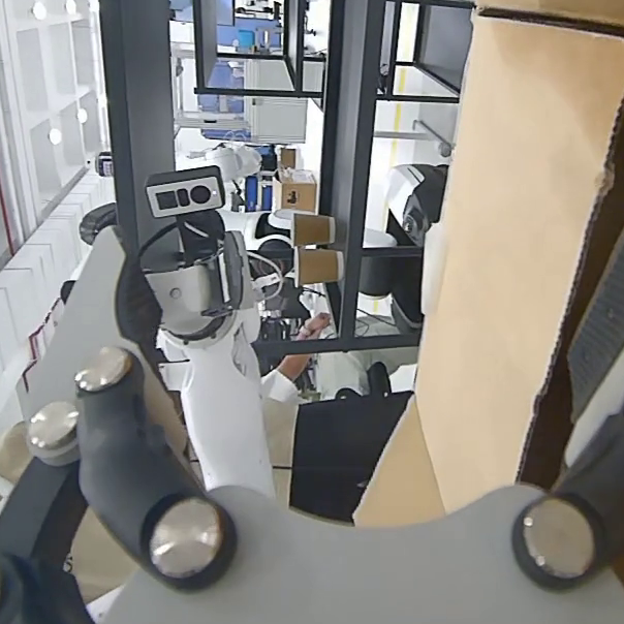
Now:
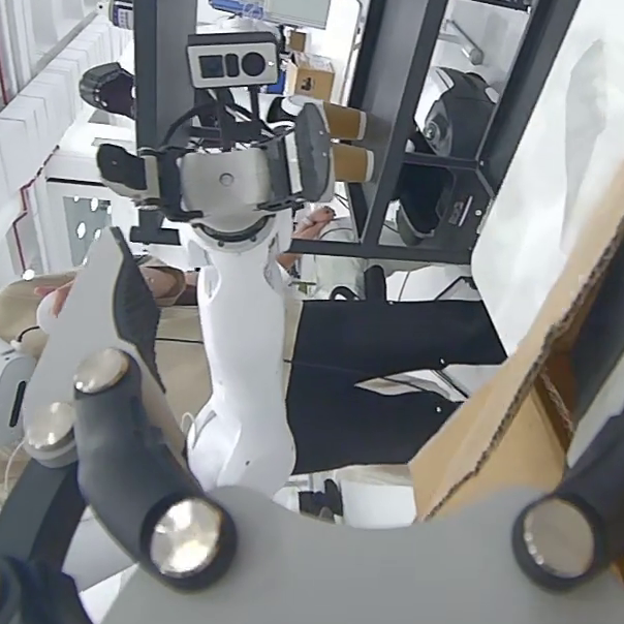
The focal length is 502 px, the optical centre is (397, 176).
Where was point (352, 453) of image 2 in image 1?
hidden
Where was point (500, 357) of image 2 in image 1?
hidden
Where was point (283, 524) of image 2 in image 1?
on the gripper
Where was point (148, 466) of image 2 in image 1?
on the gripper
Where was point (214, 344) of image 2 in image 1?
[194, 443]
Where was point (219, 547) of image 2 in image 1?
on the gripper
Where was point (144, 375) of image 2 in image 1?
on the gripper
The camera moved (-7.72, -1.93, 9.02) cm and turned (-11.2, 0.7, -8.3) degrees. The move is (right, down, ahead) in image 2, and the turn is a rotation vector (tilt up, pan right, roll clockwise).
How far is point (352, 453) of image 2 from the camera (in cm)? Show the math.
Match in image 1: hidden, so can't triangulate
Depth by eye ≈ 102.1 cm
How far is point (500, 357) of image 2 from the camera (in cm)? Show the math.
Match in image 1: hidden, so can't triangulate
Depth by eye ≈ 115.4 cm
